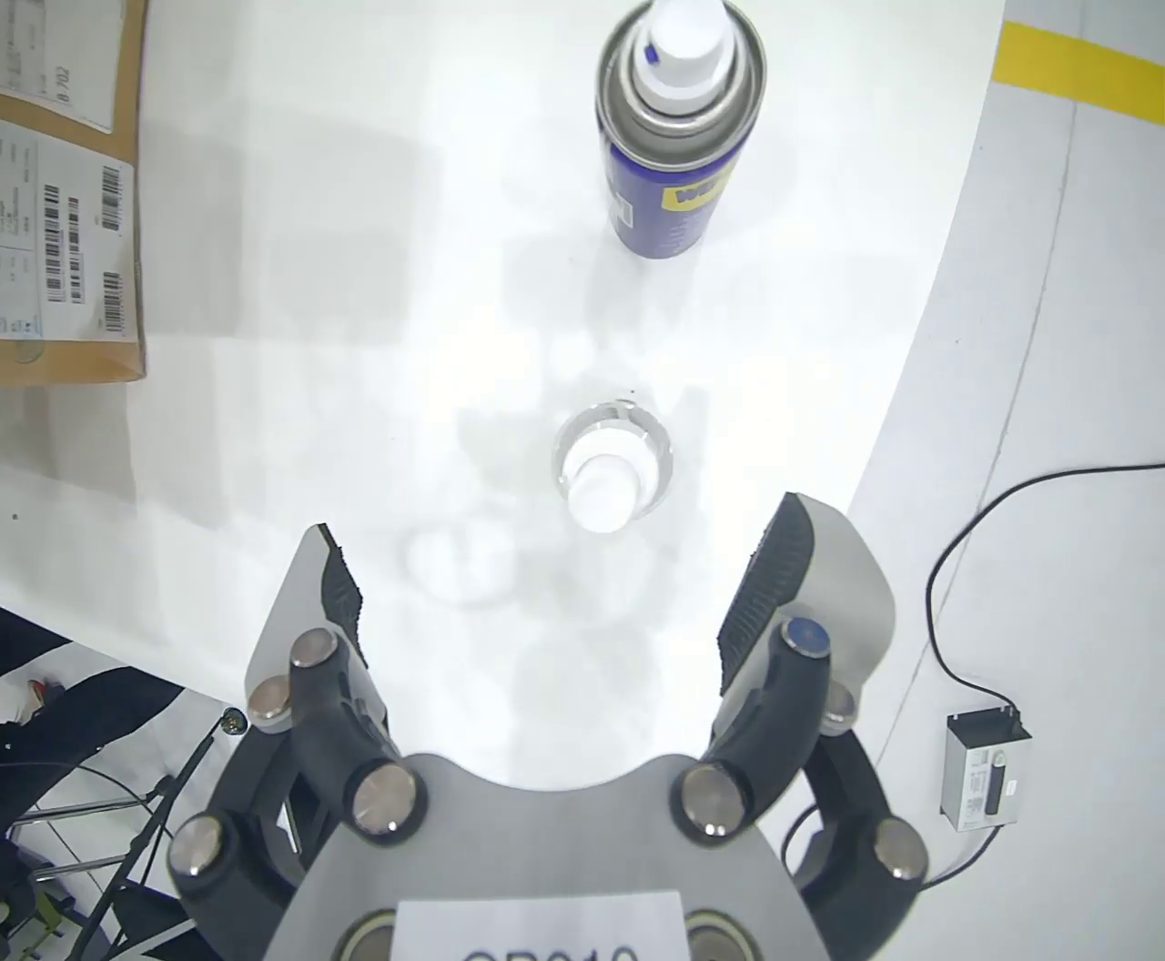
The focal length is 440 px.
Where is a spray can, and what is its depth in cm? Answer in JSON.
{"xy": [678, 136], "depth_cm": 10.4}
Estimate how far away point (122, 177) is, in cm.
21.4
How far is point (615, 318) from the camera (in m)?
0.203
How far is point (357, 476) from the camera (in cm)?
25.1
